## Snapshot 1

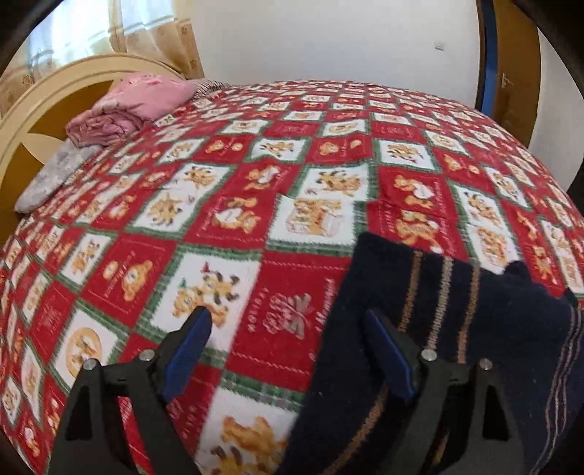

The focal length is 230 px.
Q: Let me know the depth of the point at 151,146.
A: around 423 mm
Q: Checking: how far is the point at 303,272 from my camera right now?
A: around 161 mm
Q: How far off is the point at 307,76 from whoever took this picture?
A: around 1402 mm
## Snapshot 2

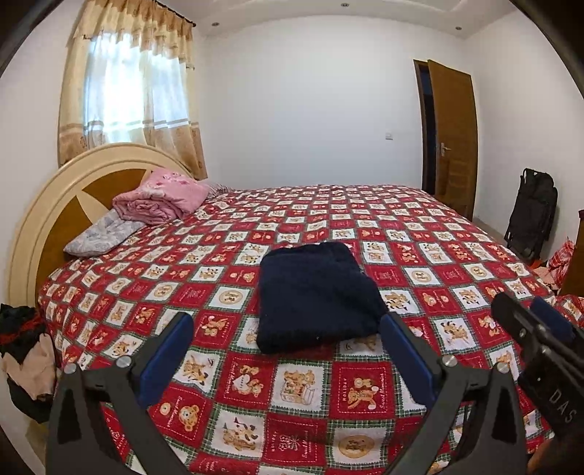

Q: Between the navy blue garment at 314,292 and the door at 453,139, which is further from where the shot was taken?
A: the door
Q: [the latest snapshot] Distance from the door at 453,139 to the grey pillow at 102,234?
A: around 3173 mm
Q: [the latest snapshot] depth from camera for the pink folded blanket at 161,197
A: around 1053 mm
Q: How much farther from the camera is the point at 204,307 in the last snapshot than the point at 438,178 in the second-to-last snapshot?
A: 226 mm
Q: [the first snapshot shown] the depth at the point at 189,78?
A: around 1185 mm
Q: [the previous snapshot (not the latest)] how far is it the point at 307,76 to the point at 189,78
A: around 922 mm
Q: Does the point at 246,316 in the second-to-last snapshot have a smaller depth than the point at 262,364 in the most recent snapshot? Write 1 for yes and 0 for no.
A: 1
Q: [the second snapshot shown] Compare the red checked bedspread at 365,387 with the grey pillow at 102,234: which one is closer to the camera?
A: the red checked bedspread
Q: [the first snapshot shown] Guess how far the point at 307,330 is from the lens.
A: around 130 mm
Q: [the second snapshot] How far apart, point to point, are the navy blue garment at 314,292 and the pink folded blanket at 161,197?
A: around 1049 mm
